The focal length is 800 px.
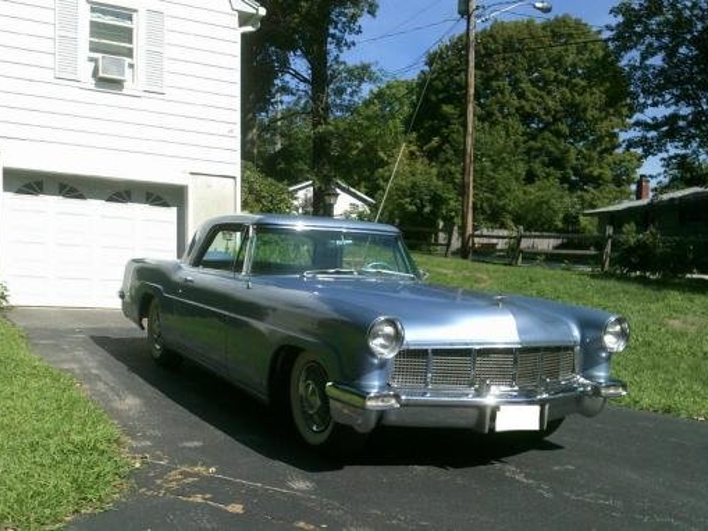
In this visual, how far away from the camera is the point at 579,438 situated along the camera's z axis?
19.6 feet

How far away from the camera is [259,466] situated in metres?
4.83

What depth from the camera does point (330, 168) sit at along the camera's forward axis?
29753mm

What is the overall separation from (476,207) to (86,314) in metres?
27.5

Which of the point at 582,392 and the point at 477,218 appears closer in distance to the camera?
the point at 582,392

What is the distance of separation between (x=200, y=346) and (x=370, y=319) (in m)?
2.36

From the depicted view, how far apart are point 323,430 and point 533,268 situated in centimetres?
1507

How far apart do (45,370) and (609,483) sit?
4.76 meters

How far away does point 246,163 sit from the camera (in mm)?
22031

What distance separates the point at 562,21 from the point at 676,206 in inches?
834

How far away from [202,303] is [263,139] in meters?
34.7

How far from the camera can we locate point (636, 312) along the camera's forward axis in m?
13.3

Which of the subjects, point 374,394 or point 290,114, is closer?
point 374,394

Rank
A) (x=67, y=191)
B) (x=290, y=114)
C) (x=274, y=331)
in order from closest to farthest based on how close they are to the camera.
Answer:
(x=274, y=331), (x=67, y=191), (x=290, y=114)

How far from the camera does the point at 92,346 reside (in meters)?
8.66

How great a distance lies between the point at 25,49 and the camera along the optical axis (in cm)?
1162

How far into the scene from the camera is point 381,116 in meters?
30.5

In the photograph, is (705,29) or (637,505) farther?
(705,29)

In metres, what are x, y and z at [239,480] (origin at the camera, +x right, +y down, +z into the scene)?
(-0.65, 1.22, 4.56)

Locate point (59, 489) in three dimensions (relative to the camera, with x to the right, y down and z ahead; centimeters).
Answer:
(-153, 117, 415)

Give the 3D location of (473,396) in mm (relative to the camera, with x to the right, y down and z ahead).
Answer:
(687, 755, 4642)

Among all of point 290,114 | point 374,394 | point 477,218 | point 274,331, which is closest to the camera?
point 374,394

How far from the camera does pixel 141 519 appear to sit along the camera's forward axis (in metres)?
3.94
